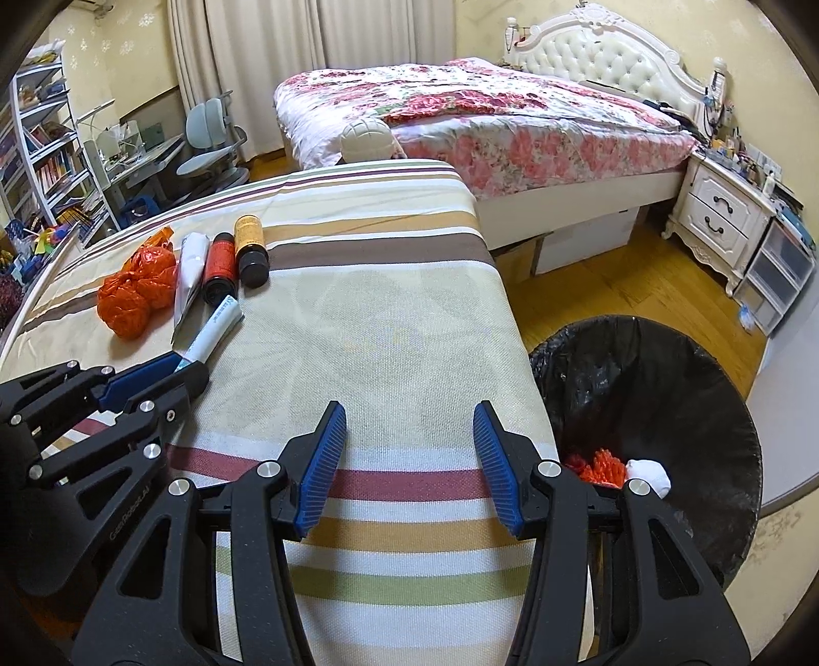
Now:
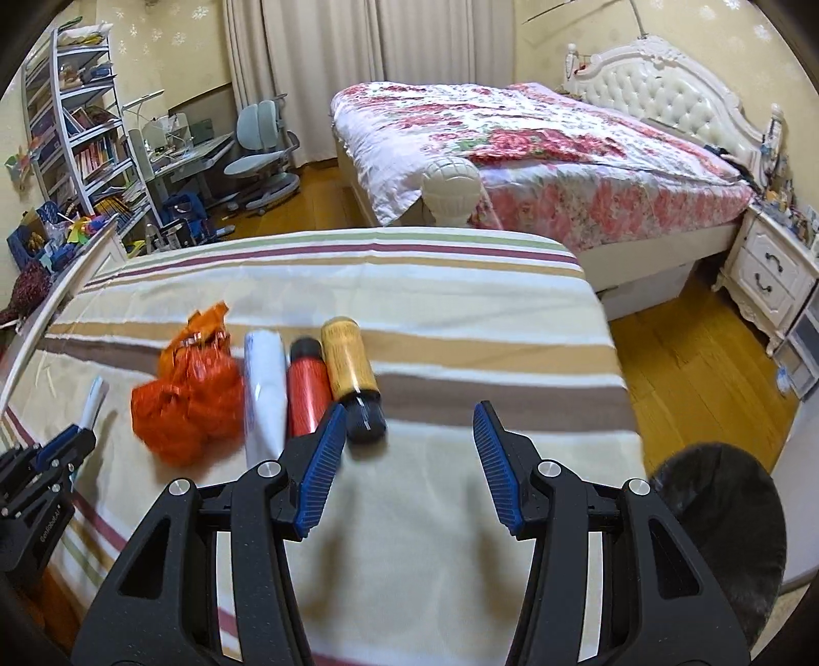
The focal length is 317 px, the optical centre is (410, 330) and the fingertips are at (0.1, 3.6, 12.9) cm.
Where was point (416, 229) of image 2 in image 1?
[321, 169]
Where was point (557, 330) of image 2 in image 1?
[417, 208]
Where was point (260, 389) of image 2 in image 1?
[186, 261]
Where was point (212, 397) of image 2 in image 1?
[155, 274]
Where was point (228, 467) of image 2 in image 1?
[163, 330]
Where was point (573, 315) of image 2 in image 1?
[436, 198]
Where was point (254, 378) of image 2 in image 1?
[184, 256]
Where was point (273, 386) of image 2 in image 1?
[195, 258]
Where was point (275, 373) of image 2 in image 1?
[198, 252]
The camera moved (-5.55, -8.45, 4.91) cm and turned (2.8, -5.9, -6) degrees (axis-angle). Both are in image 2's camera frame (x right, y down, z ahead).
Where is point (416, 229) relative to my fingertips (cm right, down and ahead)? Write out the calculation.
Match in image 1: (321, 169)
Lens distortion: too large to triangulate
Depth by eye ≈ 29.6 cm
Right of the camera ≈ 0.6 cm
Down from the camera ≈ -9.8 cm
From the fingertips = (right, down, depth) - fingertips = (0.6, -9.8, 29.6) - (0.1, 3.6, 12.9) = (0.5, -13.4, 16.7) cm
Between the fingers? no
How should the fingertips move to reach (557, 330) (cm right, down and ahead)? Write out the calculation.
Match in image 1: (417, 208)
Lens distortion: too large to triangulate
Depth by eye ≈ 19.5 cm
Right of the camera ≈ 9.7 cm
Down from the camera ≈ 0.0 cm
From the fingertips = (right, down, depth) - fingertips = (9.7, 0.0, 19.5) - (0.1, 3.6, 12.9) = (9.6, -3.6, 6.6) cm
Between the fingers? no
